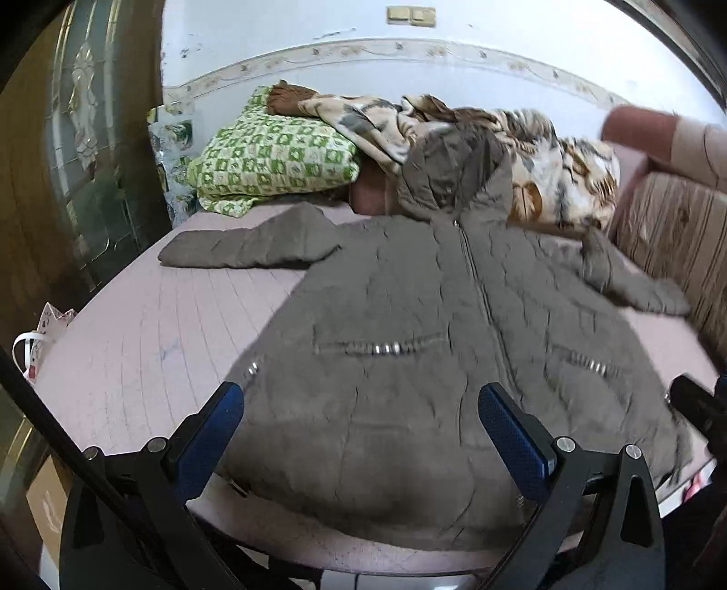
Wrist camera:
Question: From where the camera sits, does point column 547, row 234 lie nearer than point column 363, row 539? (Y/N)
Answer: N.

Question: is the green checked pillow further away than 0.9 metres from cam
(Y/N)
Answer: N.

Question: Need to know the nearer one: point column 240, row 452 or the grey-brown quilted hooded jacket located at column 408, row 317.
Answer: point column 240, row 452

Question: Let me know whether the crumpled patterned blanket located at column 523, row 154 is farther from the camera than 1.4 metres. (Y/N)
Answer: N.

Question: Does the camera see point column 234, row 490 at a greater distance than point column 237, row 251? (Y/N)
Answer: N.

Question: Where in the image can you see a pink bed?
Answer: column 136, row 336

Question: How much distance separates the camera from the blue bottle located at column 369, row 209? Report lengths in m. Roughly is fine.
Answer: No blue bottle in view.

